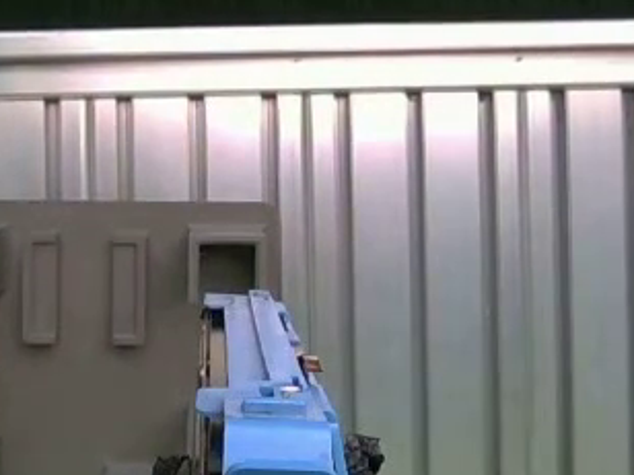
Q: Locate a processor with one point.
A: can't see any processor
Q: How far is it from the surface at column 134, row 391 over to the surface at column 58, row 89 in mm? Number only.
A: 168
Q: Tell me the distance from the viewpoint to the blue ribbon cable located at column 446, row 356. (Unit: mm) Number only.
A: no blue ribbon cable in view
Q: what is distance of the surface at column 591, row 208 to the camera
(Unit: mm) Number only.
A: 469
